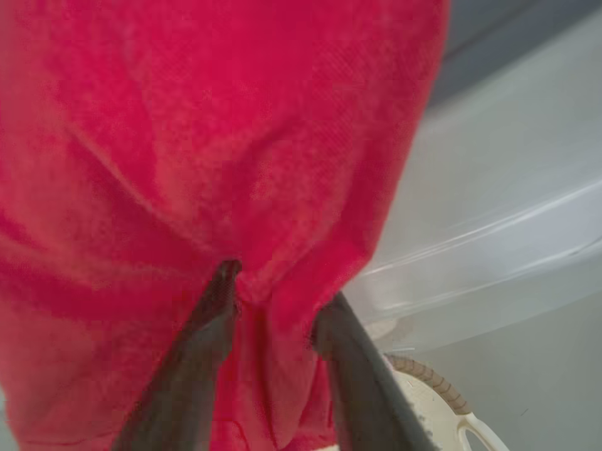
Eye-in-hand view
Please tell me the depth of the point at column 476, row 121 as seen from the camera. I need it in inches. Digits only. 4.4
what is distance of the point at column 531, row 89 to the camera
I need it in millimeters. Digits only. 103
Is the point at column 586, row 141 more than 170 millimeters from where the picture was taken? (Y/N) N
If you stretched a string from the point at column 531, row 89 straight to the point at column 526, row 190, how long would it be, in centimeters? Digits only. 4.4
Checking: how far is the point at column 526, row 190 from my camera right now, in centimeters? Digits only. 13.1
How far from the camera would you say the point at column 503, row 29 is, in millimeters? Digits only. 91
